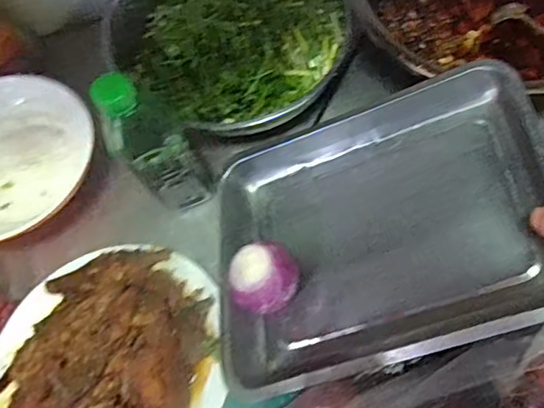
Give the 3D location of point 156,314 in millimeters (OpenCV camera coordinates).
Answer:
(-103, 101, 556)

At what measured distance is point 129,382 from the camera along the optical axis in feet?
1.722

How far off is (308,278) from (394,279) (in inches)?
3.59

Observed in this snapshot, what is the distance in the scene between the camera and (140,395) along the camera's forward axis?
0.529 m

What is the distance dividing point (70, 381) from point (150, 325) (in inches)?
2.94

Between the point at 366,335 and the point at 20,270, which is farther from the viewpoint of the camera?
the point at 20,270

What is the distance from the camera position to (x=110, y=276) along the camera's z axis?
1.888 ft

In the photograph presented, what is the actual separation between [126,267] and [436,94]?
361 millimetres

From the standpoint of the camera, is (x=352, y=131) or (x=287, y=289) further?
(x=352, y=131)

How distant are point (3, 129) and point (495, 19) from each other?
1.891ft

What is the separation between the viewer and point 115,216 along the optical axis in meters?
0.665

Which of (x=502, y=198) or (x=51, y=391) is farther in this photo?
(x=51, y=391)

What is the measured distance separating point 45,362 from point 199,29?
37.3cm

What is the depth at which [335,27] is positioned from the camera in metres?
0.625

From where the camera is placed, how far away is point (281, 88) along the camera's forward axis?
0.639m

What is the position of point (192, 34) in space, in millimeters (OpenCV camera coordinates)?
(-90, -200, 642)

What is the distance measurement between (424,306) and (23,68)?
529mm

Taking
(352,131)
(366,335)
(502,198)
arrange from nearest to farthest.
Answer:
(502,198) → (366,335) → (352,131)

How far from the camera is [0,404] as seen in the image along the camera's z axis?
576mm

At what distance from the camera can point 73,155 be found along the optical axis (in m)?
0.654

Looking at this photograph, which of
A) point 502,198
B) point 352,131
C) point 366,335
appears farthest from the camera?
point 352,131

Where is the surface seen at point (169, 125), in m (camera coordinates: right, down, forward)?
(-0.090, -0.074, 0.516)

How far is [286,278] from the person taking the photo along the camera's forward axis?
525 mm
